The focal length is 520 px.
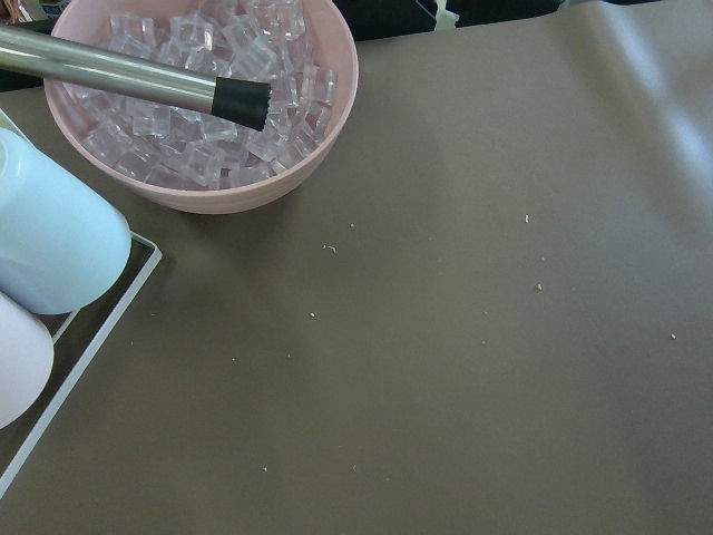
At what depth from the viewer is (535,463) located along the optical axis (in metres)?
0.367

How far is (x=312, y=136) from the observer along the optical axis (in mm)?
372

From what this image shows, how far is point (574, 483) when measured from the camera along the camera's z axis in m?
0.365

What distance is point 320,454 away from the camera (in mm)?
353

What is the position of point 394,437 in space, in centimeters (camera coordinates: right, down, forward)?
(2.7, 11.8, 36.2)

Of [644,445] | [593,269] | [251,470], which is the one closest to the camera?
[251,470]

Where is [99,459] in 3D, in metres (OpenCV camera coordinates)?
(-0.168, 0.124, 0.338)

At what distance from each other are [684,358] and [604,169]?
17.1 cm

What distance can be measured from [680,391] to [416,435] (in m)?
0.211

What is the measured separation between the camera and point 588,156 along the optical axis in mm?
460

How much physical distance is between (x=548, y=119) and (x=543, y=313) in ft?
0.602

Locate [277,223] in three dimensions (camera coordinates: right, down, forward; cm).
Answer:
(-6.2, -3.6, 40.6)

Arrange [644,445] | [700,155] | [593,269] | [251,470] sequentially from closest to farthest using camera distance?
[251,470] < [644,445] < [593,269] < [700,155]

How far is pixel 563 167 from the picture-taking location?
452 mm

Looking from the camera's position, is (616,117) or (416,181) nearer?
(416,181)

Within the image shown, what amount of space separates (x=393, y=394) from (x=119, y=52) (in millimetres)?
288

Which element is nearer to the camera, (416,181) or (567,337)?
(567,337)

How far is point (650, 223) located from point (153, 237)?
41.0cm

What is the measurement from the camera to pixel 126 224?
0.303 metres

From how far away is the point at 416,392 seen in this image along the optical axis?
1.228 feet

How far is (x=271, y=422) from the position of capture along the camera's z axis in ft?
1.170

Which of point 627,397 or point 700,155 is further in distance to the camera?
point 700,155

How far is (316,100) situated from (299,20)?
6.5 centimetres
